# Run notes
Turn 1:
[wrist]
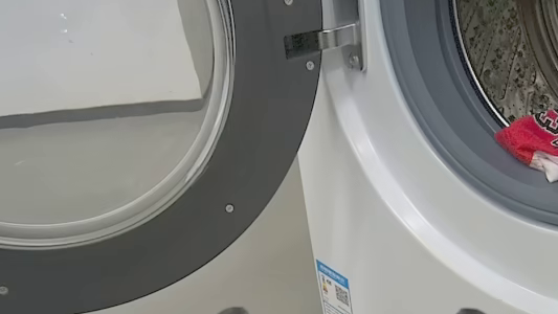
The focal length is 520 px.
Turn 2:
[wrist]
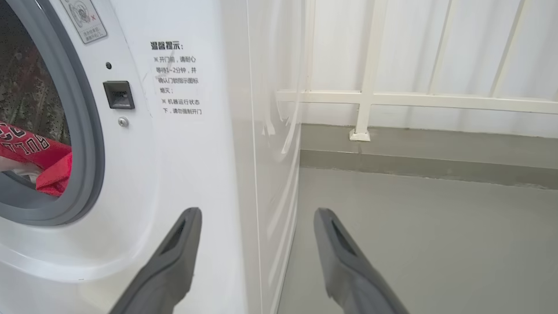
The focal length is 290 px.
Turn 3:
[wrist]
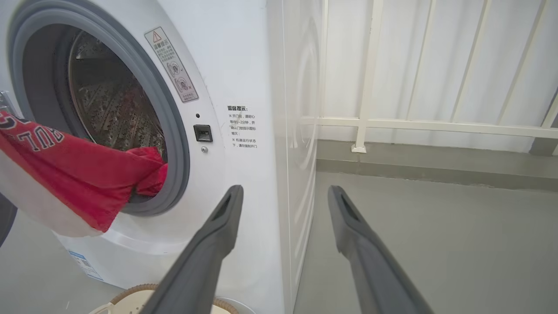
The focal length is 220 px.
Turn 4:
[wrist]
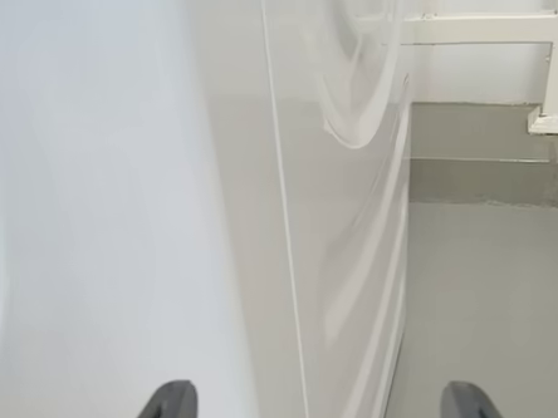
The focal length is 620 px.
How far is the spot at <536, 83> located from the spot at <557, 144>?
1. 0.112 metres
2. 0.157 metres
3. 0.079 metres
2. 0.157 metres
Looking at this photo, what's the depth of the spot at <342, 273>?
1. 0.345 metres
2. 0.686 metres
1. 0.345 metres
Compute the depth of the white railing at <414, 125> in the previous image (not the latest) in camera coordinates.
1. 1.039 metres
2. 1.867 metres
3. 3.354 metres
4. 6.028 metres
1. 1.039 metres
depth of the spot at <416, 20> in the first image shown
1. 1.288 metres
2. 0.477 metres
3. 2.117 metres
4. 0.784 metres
2. 0.477 metres
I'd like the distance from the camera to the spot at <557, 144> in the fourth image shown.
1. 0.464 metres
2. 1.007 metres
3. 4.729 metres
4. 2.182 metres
2. 1.007 metres
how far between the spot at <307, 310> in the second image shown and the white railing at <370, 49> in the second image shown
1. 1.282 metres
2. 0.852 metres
2. 0.852 metres
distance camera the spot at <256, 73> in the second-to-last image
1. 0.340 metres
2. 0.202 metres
2. 0.202 metres
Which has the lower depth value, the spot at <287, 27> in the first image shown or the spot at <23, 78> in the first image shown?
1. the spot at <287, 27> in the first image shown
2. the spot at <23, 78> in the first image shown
2. the spot at <23, 78> in the first image shown
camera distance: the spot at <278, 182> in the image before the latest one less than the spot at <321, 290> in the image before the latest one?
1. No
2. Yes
2. Yes
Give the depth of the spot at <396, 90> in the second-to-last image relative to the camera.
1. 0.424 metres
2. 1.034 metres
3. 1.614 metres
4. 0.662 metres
2. 1.034 metres
